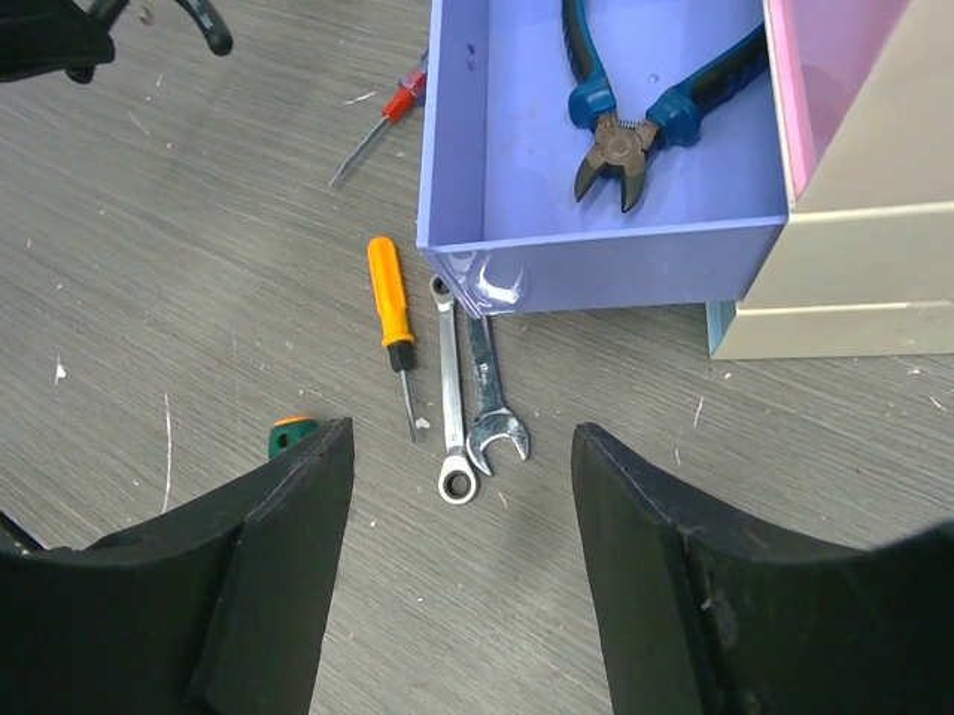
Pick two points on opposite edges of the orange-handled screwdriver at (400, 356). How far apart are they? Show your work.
True size ≈ 13.0 cm
Edge pixels: (380, 235), (414, 441)
Size in pixels = √((414 − 380)² + (441 − 235)²) = 209 px
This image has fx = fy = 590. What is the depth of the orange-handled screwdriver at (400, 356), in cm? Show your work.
Distance = focal length × true size ÷ size in pixels = 590 × 13.0 ÷ 209 = 36.7 cm
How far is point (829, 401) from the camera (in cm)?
29.4
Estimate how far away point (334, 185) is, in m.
0.402
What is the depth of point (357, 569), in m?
0.331
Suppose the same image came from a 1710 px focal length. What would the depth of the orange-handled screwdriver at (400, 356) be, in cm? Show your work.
Distance = focal length × true size ÷ size in pixels = 1710 × 13.0 ÷ 209 = 106.4 cm
